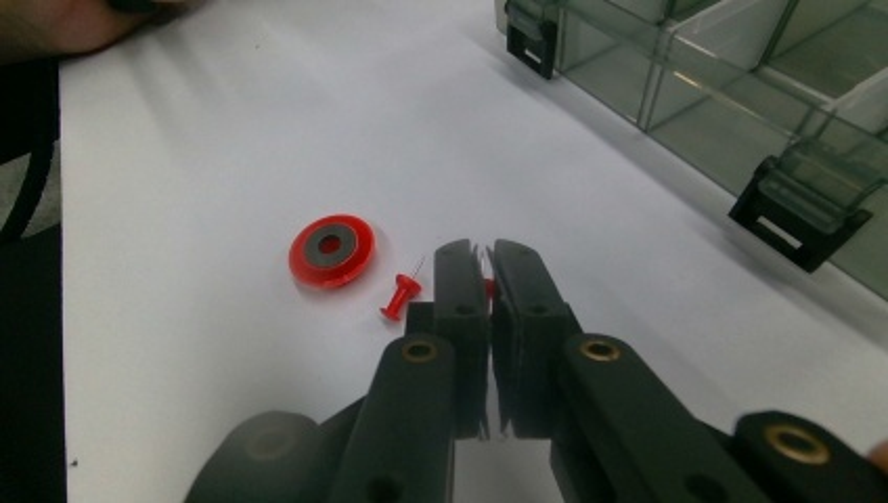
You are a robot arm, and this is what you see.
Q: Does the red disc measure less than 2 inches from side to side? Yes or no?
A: Yes.
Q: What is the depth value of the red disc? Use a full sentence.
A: The distance between the lens and the red disc is 6.0 inches.
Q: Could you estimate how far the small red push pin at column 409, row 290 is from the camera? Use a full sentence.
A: Relative to the camera, the small red push pin at column 409, row 290 sits at a depth of 5.5 inches.
